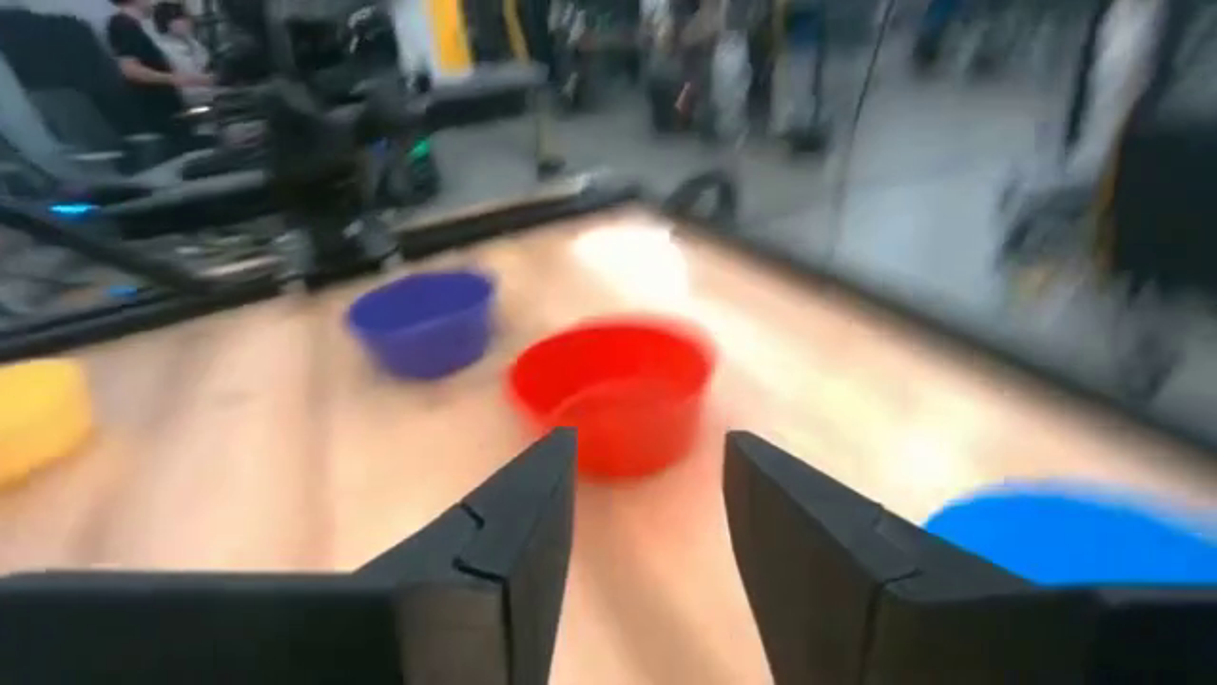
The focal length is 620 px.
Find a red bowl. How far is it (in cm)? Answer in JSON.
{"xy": [613, 394], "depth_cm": 40.2}
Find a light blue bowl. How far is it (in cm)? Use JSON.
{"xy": [1075, 533], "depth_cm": 23.0}
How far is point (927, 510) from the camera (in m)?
0.307
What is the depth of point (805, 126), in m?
3.600
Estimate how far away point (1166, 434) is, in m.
0.317
